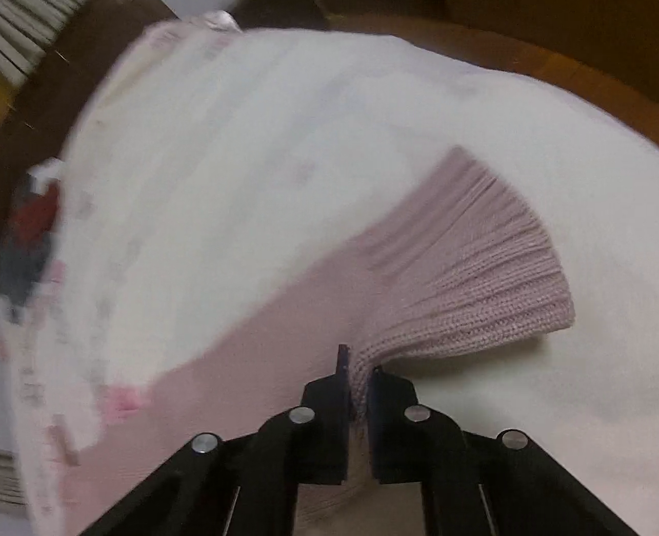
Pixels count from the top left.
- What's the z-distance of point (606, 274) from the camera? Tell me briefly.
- Point (606, 274) sits about 8.5cm away.
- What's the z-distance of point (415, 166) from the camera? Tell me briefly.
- Point (415, 166) sits about 14.1cm away.
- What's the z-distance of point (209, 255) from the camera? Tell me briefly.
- Point (209, 255) sits about 20.1cm away.
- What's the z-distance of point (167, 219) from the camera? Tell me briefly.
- Point (167, 219) sits about 25.7cm away.
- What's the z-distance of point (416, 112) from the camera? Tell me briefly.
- Point (416, 112) sits about 15.3cm away.
